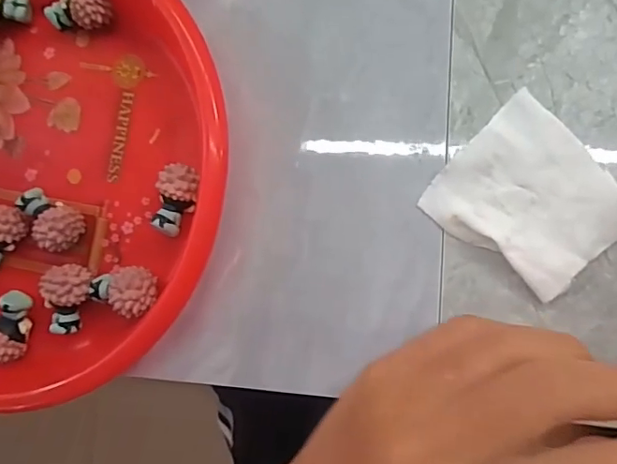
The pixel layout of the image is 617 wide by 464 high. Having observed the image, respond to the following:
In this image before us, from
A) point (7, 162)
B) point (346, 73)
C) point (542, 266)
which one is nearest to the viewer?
point (542, 266)

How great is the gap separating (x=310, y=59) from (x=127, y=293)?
4.87 inches

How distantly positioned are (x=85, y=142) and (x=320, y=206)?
112mm

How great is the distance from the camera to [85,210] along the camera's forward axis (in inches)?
9.38

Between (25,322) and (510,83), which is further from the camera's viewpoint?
(25,322)

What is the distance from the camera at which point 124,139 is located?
0.238m

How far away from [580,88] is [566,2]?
3.6cm

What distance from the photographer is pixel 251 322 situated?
226 mm

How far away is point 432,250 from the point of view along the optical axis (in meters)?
0.213

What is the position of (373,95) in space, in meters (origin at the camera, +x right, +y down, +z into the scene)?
(0.028, -0.058, 0.220)

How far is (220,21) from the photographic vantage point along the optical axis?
23.3 cm

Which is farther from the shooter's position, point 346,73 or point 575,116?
point 346,73

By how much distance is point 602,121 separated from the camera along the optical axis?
0.199 meters

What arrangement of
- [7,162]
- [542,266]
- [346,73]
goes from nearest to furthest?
[542,266], [346,73], [7,162]

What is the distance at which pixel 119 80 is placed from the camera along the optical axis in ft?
0.781

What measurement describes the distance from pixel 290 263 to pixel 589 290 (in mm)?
119

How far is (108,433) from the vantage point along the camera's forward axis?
4.265 feet

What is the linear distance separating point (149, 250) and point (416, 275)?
0.114 metres

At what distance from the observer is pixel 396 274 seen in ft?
0.713

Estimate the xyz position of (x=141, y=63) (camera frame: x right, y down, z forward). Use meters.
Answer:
(-0.075, -0.076, 0.238)

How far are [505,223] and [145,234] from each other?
150 mm

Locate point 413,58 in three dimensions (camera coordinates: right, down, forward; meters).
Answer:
(0.044, -0.073, 0.216)
